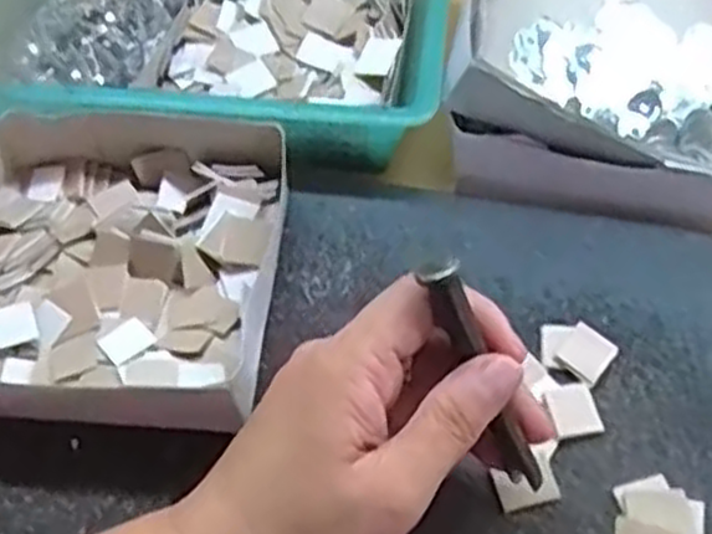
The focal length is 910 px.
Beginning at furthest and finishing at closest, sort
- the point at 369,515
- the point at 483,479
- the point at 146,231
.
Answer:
the point at 146,231, the point at 483,479, the point at 369,515

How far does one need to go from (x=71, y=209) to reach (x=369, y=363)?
191mm

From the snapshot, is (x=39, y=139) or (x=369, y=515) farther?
(x=39, y=139)

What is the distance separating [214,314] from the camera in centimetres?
37.0

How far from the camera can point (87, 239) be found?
391 millimetres

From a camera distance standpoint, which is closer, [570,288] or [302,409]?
[302,409]

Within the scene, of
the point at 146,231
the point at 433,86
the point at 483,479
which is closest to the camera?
the point at 483,479

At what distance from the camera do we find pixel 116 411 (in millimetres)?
333

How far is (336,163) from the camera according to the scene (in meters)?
0.438

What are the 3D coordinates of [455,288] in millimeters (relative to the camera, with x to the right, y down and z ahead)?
(31, 7, 282)

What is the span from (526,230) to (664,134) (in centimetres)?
8.6

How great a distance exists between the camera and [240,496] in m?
0.276

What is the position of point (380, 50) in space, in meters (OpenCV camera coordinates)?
(0.012, -0.109, 0.457)

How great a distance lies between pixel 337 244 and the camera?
1.336 feet

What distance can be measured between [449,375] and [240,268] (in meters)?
0.125

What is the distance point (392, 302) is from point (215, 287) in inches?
4.53

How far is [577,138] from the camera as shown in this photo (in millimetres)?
406

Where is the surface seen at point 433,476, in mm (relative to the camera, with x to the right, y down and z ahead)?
(23, 63, 276)

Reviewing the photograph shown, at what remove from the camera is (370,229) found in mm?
412

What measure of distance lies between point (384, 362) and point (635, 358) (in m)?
0.137

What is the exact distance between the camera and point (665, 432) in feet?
1.159

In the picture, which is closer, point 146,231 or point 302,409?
point 302,409

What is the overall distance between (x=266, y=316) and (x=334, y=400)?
10.3 cm
